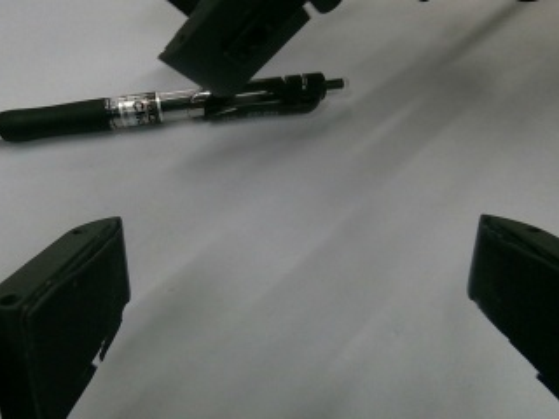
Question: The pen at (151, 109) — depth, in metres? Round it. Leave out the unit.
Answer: 0.14

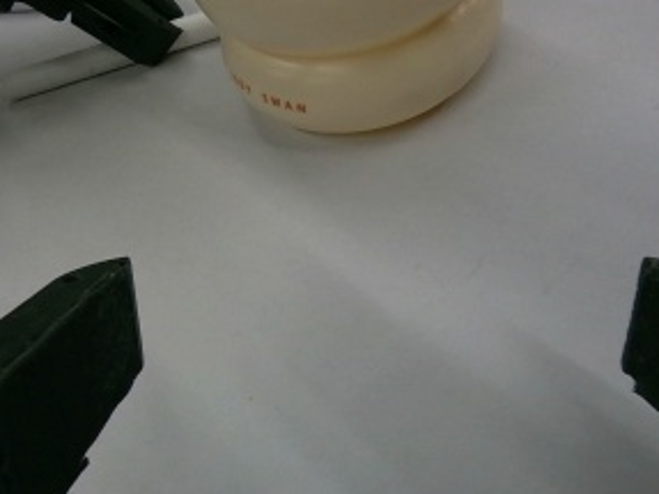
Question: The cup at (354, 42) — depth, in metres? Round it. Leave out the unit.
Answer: 0.14

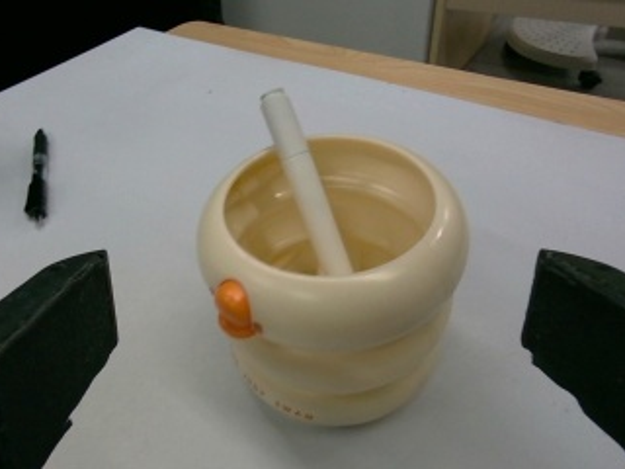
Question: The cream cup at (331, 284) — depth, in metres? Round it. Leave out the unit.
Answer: 0.13

